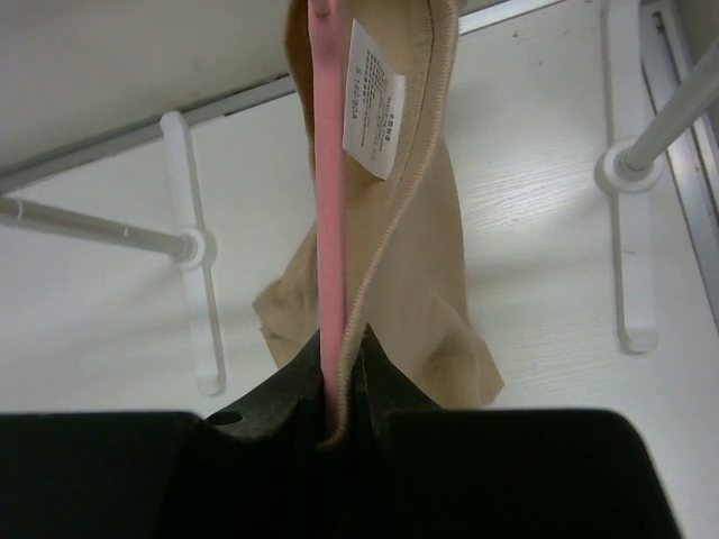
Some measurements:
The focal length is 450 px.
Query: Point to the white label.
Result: (374, 97)
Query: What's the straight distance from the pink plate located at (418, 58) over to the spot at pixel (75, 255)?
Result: No pink plate in this image
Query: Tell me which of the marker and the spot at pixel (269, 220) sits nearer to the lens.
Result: Marker not found
